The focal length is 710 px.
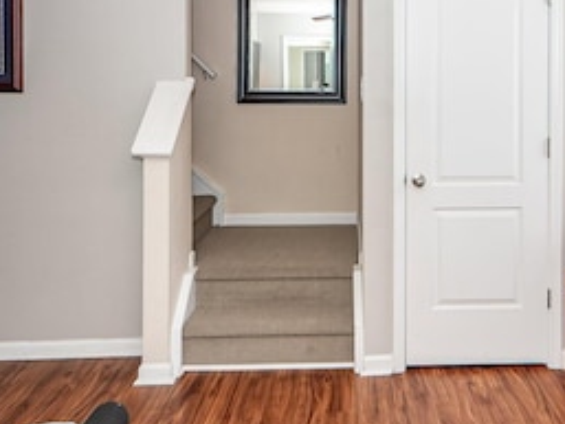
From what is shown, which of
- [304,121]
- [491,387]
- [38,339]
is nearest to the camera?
[491,387]

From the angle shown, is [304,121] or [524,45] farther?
[304,121]

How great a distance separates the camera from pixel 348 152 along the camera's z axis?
5052mm

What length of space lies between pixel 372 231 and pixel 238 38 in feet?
6.92

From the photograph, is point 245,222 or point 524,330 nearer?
point 524,330

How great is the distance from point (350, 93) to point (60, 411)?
277 cm

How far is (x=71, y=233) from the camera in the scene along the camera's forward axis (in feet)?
12.7

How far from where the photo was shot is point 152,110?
3.58 metres

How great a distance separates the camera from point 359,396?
129 inches

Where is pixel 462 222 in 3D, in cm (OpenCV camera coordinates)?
(90, 5, 342)

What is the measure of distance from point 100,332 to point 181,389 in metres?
0.70

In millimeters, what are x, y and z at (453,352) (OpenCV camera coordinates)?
(863, 697, 3490)

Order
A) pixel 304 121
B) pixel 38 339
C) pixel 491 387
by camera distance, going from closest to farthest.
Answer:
1. pixel 491 387
2. pixel 38 339
3. pixel 304 121

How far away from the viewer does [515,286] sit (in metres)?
3.43

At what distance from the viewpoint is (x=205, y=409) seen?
323 cm

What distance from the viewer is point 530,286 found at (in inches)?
134

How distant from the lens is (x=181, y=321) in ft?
12.1

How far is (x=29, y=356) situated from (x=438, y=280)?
2.14 metres

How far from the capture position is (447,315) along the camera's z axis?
11.4 feet

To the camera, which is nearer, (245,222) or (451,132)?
(451,132)

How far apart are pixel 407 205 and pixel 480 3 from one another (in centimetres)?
104

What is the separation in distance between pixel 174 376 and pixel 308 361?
65 centimetres

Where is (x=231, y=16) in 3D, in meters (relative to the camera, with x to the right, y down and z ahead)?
(-0.33, -1.36, 4.95)
